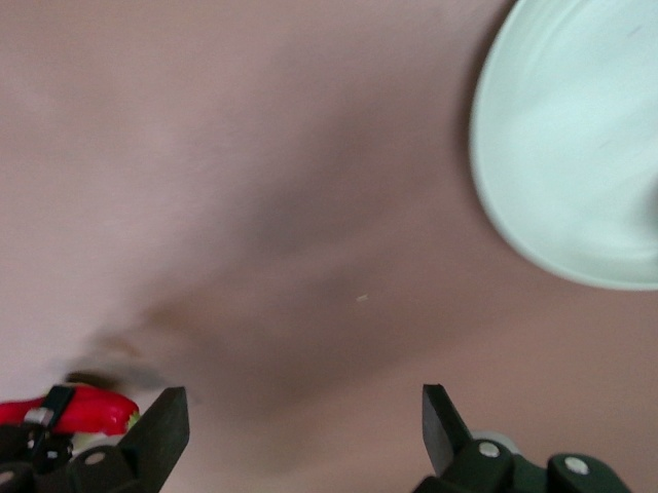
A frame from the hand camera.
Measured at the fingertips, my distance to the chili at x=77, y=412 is 34.8 cm.
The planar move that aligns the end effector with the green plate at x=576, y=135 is 16.2 cm right and 11.9 cm up.
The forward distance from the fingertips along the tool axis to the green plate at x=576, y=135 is 9.1 cm.
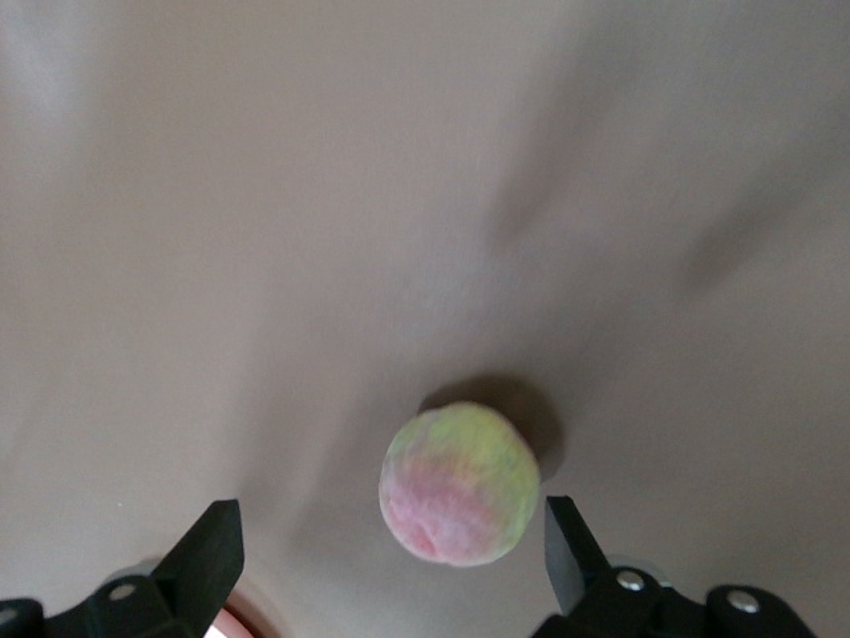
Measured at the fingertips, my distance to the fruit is 5.9 cm.
